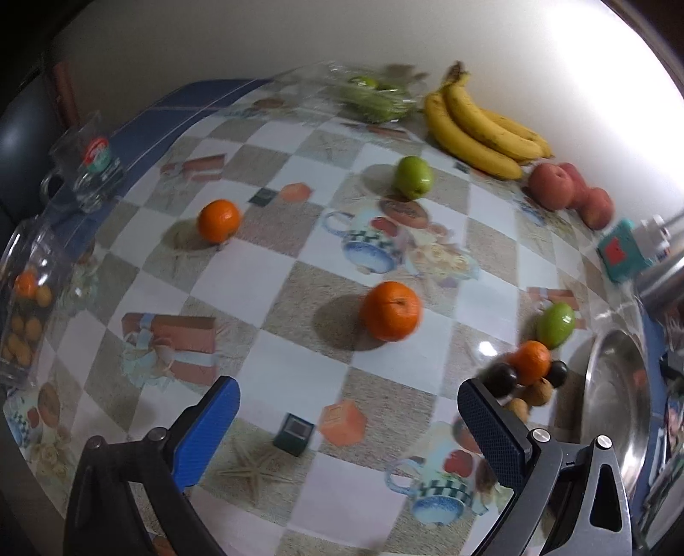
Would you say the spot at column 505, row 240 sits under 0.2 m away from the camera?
No
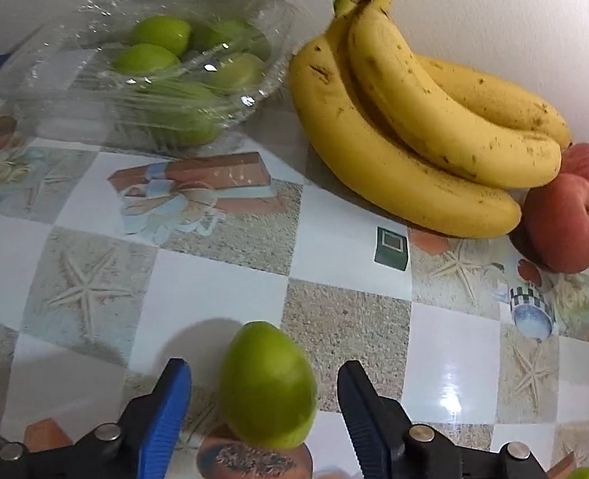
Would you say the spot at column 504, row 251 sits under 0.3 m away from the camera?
Yes
